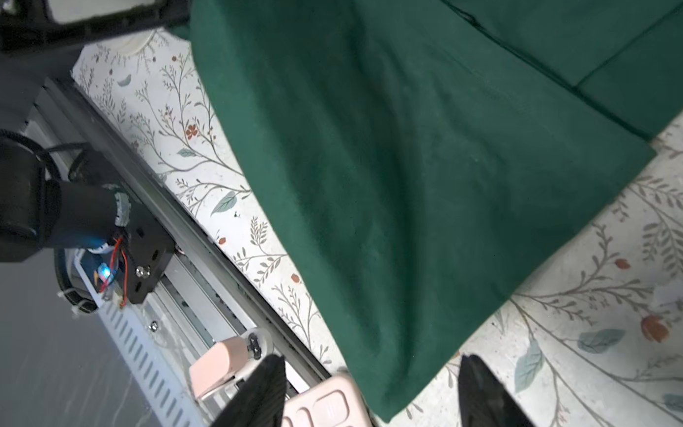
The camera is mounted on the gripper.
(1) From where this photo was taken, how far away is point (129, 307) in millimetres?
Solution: 367
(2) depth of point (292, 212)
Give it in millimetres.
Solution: 178
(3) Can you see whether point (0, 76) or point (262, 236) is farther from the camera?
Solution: point (0, 76)
